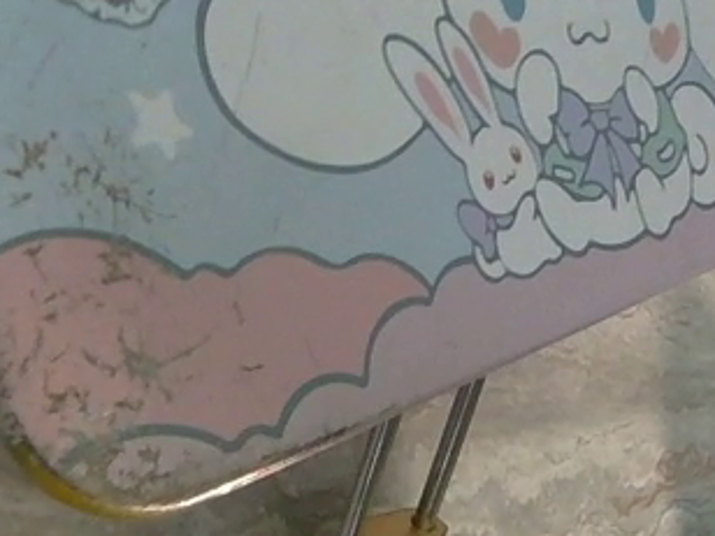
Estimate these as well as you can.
how much behind the surface at <237, 249> is the surface at <667, 135>
[mm] Just the number.
55
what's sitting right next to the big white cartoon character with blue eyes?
a small white bunny
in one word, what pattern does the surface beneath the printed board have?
marbled
what is distance of the point seen at <354, 49> to the camera
[mm] Just the number.
96
Which is the more faraway one, the surface at <400, 353> or the surface at <112, 451>?
surface at <400, 353>
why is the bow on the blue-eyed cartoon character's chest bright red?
that bow isn't red, it's purple.
